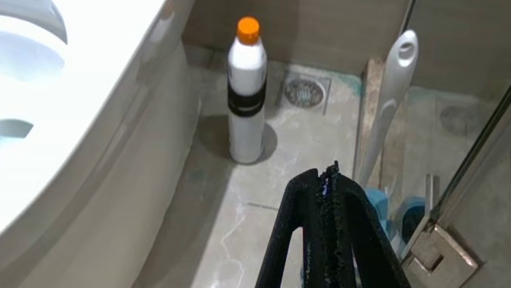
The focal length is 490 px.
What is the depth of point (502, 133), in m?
0.354
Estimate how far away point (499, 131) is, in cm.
35.6
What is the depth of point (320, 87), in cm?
101.0
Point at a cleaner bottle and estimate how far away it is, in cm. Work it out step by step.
Position in the image: (246, 92)
Opposite edges: (227, 90), (265, 90)
Apparent size = 265 − 227 = 38 px
Physical size ≈ 5.9 cm
Distance from the camera = focal length × physical size / apparent size = 490 × 5.9 / 38 = 76.1 cm
